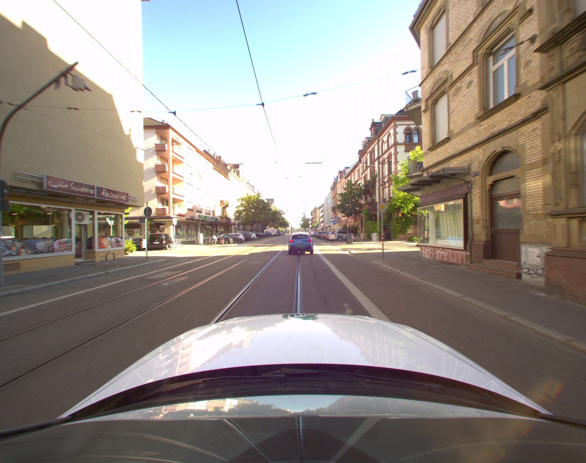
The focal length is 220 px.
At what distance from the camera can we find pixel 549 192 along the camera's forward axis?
4.84 m

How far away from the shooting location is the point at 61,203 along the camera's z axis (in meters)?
10.3

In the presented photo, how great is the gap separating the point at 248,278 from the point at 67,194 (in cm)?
961

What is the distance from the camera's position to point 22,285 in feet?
22.9

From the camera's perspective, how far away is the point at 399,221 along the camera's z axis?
28.0 metres

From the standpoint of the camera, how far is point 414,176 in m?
12.5

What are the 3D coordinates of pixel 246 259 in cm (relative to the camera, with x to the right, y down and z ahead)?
(-290, 166, 1266)

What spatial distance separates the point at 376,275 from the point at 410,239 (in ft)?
69.5

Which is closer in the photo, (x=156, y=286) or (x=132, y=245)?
(x=156, y=286)

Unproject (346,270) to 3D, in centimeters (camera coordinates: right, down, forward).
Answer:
(191, 154, 841)

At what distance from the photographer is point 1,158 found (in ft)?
22.3

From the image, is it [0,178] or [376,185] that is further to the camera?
[376,185]

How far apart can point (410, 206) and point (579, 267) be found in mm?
22607

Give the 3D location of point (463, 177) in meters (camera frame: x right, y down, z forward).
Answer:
(6.70, -2.10, 8.84)

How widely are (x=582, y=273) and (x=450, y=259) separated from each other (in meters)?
5.44

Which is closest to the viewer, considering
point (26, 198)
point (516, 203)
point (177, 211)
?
point (516, 203)

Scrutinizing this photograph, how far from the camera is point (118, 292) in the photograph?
19.3 ft

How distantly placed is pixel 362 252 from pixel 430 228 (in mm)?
4582

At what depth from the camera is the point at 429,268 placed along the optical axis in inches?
325

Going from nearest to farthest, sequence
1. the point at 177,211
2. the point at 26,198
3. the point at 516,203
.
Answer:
the point at 516,203 → the point at 26,198 → the point at 177,211

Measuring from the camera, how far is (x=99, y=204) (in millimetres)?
12021

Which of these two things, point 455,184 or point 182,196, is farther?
point 182,196

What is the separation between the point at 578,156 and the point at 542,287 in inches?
111
